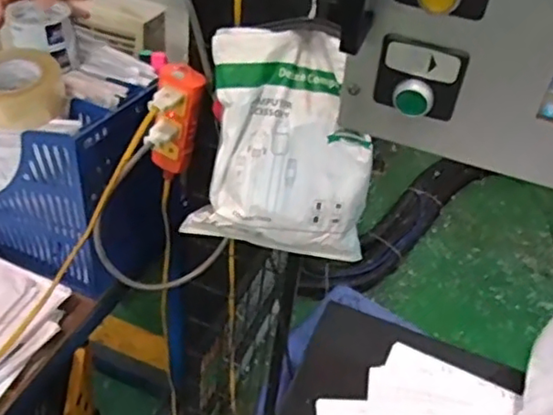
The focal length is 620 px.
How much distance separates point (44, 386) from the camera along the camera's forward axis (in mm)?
1353

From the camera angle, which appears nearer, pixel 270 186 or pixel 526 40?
pixel 526 40

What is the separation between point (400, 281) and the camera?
2.234 meters

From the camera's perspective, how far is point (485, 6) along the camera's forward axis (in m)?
0.390

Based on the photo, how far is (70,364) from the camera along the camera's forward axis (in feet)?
4.577

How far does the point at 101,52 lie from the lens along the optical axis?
40.10 inches

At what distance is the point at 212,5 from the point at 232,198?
249 millimetres

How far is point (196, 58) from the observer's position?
0.823 metres

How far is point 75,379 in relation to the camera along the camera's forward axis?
139.9cm

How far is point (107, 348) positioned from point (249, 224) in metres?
1.226

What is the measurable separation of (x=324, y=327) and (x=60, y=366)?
0.961m

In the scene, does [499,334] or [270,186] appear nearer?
[270,186]

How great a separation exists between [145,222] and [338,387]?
0.606 m

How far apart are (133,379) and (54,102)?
1.119m

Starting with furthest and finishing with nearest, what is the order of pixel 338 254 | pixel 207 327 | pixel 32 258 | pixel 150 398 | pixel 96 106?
pixel 150 398
pixel 207 327
pixel 32 258
pixel 96 106
pixel 338 254

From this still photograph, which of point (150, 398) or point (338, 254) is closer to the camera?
point (338, 254)

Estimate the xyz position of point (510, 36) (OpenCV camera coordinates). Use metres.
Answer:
(0.150, -0.110, 0.399)

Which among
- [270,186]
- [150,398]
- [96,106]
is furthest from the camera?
[150,398]

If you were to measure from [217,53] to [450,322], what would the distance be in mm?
1629

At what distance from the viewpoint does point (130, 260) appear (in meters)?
1.097

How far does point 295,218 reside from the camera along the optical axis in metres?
0.749

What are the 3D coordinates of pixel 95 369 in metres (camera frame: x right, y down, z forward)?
(-0.510, 0.457, 1.763)

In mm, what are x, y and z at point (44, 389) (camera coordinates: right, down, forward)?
(-503, 395, 1356)
